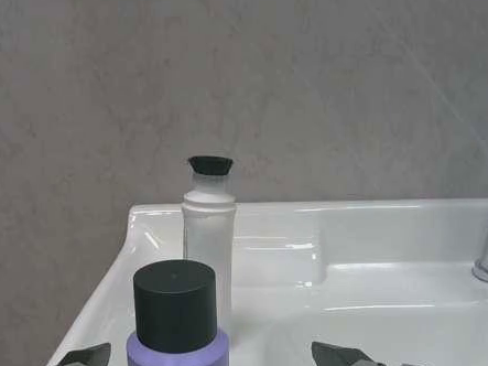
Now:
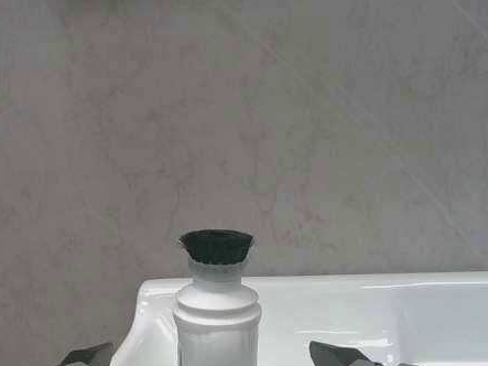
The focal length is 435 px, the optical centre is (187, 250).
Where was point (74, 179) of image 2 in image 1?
[74, 122]
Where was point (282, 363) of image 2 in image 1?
[239, 263]
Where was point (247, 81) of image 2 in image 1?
[217, 49]
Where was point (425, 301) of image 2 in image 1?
[339, 220]
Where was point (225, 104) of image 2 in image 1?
[200, 67]
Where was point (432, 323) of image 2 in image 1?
[343, 236]
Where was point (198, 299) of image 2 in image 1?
[199, 196]
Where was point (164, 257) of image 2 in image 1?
[148, 187]
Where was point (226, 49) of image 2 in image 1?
[202, 23]
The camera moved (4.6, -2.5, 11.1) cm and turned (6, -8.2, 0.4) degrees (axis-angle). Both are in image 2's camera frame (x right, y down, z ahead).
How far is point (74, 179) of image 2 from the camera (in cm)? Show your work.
Match in image 1: (74, 122)
Lens distortion: small
Without the rotation = (74, 122) rotated by (-6, 8.2, -0.4) degrees = (140, 173)
Shift in x = 140 - 74 = 66 px
Pixels from centre = 140 - 187 = -47 px
Depth = (focal length * move right - pixels from centre * move ahead) / shift = (435 * 4.6 - (-47) * 11.1) / 66 = (2001 - (-521.7)) / 66 = 2522.7 / 66 = 38.2 cm
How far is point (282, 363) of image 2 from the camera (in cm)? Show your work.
Match in image 1: (239, 263)
Lens distortion: small
Without the rotation = (239, 263) rotated by (-6, 8.2, -0.4) degrees = (305, 309)
Shift in y = 309 - 363 = -54 px
Pixels from centre = 309 - 250 = 59 px
Depth = (focal length * move down - pixels from centre * move ahead) / shift = (435 * (-2.5) - 59 * 11.1) / (-54) = (-1087.5 - 654.9) / (-54) = -1742.4 / (-54) = 32.3 cm
